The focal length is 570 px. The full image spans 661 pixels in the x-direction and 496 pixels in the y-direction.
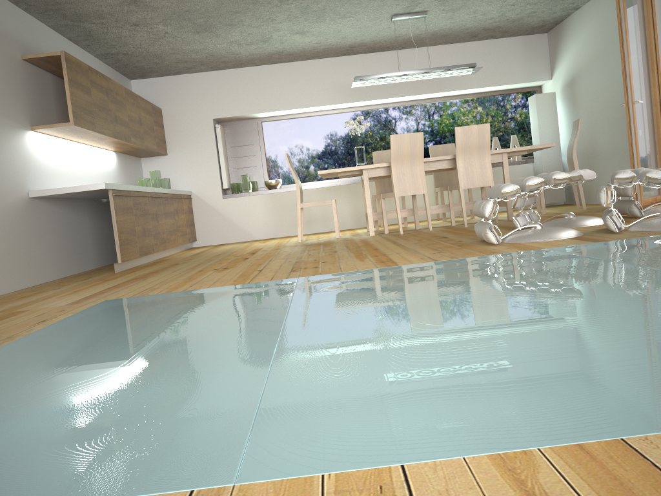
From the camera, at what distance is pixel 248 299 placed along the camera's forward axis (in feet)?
8.74

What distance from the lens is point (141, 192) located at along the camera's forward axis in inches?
234

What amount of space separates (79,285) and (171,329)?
2543 mm

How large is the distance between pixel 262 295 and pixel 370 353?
4.33 feet

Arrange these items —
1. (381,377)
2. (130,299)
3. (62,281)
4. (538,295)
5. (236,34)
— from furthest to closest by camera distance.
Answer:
(236,34) → (62,281) → (130,299) → (538,295) → (381,377)

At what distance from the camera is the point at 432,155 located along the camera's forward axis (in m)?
7.72

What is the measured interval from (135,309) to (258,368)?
151cm

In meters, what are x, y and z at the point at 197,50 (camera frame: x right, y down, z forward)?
(-1.62, -2.21, 7.00)

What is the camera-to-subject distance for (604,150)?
22.7 ft

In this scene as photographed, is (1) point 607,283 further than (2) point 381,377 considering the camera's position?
Yes

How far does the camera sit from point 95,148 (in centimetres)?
651

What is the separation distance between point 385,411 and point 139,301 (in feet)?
7.34

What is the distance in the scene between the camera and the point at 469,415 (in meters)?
1.01

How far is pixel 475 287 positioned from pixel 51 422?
159cm

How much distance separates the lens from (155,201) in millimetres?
6380

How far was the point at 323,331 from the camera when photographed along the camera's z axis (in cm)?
181

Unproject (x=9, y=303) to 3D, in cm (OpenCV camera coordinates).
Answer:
(-207, 47, 369)

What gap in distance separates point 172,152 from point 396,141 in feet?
12.3

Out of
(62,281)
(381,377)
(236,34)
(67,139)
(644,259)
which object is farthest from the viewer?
(236,34)

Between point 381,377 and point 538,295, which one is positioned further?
point 538,295

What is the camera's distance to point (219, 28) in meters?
6.28

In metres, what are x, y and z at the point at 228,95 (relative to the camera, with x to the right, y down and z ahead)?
(-1.45, -1.91, 8.12)

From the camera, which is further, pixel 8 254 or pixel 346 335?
pixel 8 254
